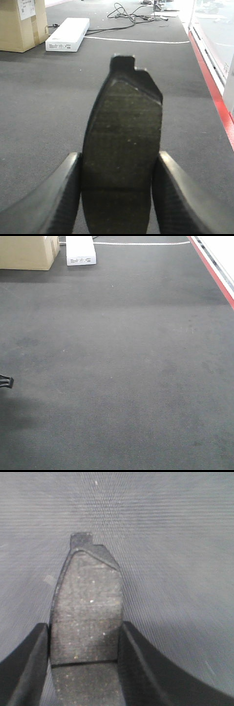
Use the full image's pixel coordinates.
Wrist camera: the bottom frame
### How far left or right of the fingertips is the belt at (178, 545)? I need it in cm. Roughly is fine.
Right: 7 centimeters.

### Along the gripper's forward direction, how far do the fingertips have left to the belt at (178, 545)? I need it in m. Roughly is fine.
0.06 meters.

